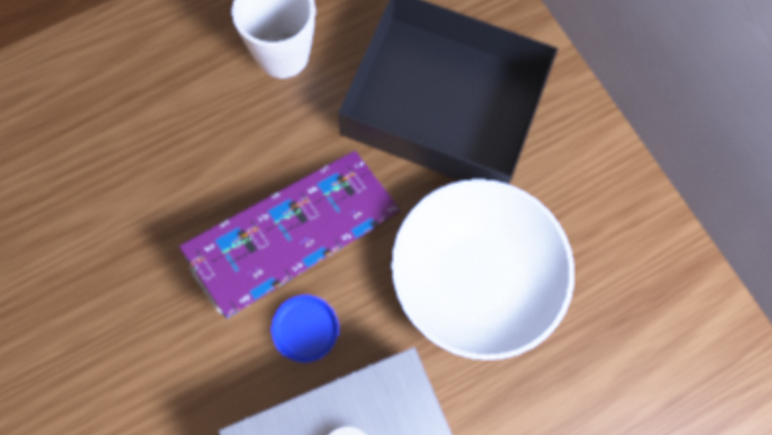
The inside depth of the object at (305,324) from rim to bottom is 0.009 m.
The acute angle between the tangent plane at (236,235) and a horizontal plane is 16 deg.
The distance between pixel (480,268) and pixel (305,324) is 0.185 m.
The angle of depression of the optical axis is 74 deg.
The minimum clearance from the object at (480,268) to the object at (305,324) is 0.070 m.
